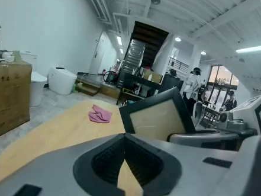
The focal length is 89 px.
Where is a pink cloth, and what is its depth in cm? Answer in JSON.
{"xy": [100, 114], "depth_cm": 61.6}
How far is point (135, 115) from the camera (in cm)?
15.5
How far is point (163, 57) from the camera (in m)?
2.97
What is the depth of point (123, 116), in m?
0.16
